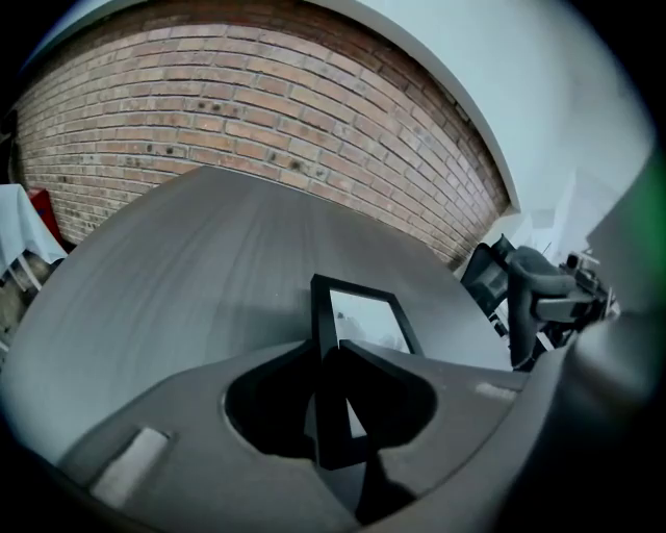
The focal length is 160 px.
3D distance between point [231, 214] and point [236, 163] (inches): 14.2
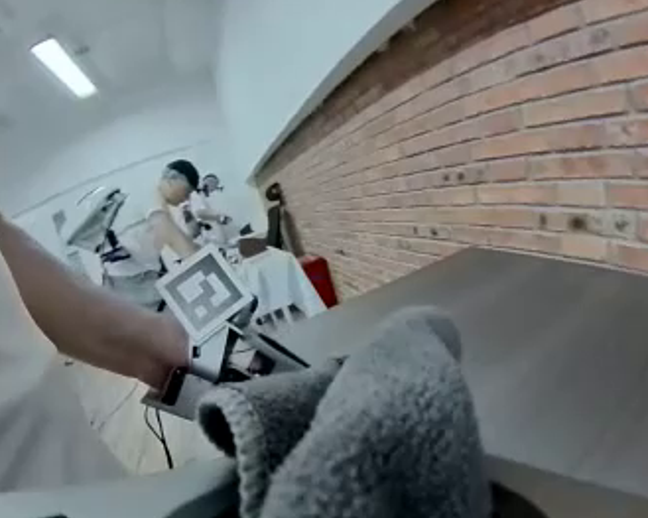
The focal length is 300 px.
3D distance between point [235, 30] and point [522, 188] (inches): 93.5
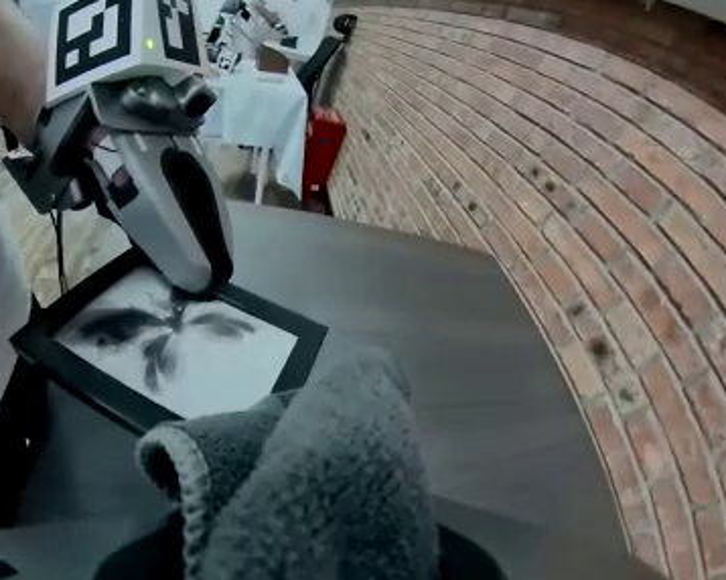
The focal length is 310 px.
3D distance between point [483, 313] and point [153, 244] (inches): 22.2
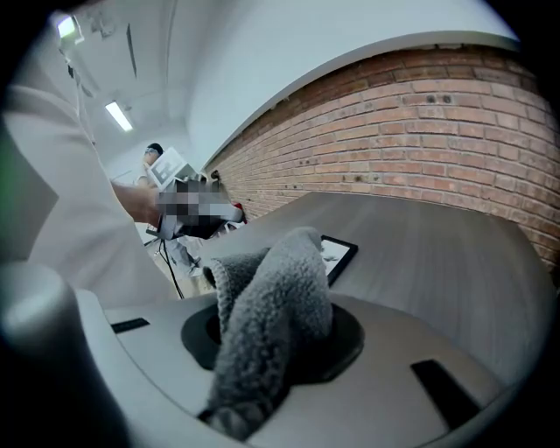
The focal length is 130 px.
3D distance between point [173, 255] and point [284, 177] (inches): 60.5
